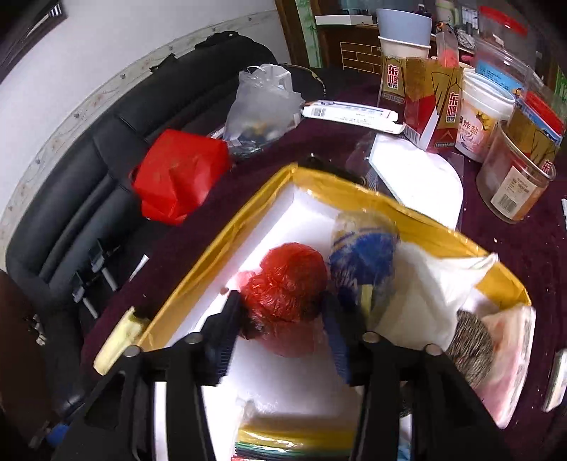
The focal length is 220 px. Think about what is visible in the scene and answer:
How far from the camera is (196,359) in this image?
0.07m

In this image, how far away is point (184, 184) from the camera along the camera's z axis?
0.55 meters

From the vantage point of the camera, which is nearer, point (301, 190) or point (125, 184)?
point (301, 190)

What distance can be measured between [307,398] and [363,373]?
0.08 m

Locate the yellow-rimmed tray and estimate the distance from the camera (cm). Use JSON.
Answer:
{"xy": [219, 244], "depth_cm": 13.8}

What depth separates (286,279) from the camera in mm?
110

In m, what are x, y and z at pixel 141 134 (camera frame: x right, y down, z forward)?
(-0.585, -0.429, 0.687)

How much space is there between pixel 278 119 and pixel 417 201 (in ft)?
2.23

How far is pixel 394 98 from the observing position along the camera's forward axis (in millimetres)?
214

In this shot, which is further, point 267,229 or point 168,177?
point 168,177

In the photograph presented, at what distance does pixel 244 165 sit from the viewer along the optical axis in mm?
243

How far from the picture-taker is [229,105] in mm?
841

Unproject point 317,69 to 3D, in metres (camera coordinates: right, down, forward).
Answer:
(0.193, -0.932, 0.926)

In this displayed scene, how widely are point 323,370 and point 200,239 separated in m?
0.16

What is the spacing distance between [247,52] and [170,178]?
34.39 inches

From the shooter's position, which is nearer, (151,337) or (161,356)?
(161,356)

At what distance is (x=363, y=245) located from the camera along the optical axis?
0.12 m

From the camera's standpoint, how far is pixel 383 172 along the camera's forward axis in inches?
7.87
